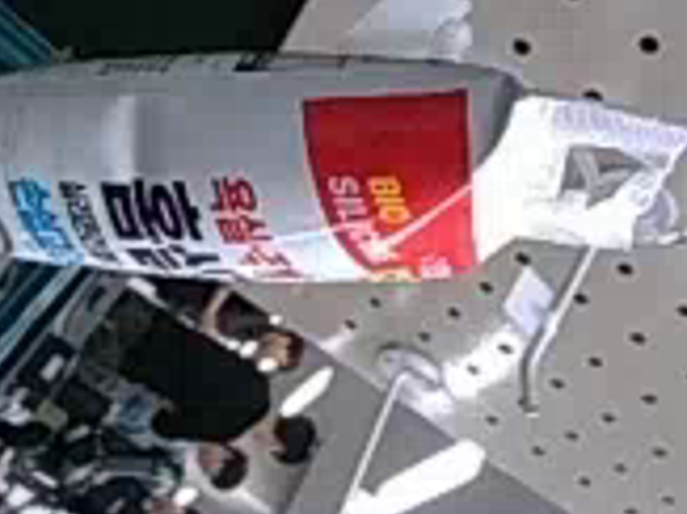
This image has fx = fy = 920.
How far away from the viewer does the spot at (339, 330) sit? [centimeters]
47.1 centimeters.
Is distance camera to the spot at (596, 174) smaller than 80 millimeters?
Nope.
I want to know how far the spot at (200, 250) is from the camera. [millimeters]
115 millimeters.
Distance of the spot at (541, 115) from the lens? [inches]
3.9 inches.
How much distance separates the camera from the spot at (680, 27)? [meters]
0.266 meters.
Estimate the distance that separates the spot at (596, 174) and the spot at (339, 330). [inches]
14.7 inches.
